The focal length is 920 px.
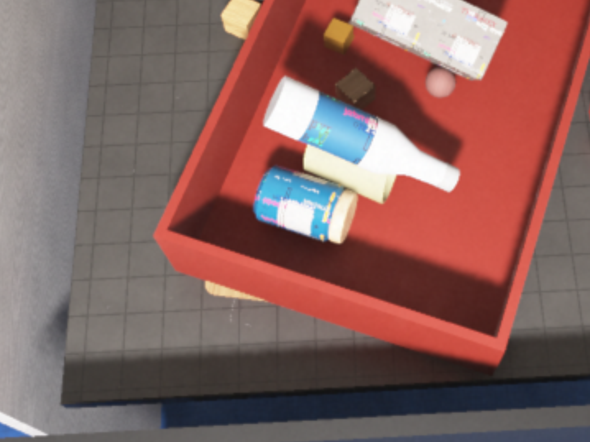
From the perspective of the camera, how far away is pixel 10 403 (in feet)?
3.637

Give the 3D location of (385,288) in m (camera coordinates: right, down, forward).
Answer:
(0.109, 0.081, 1.108)

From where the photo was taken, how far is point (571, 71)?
1195 millimetres

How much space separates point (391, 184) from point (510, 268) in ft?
0.593

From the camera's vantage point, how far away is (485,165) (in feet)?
3.792

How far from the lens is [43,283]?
4.033ft

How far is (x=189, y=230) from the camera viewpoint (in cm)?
111.1

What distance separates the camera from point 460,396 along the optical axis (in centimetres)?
180.9

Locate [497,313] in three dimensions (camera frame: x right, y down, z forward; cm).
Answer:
(24.0, 11.0, 108.4)

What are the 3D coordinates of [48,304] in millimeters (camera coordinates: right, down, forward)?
(-319, 108, 1245)

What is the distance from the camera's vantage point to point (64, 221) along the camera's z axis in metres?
1.322

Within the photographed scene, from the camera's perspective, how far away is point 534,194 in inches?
44.67

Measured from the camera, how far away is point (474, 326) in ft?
3.546

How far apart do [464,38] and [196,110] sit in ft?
1.193
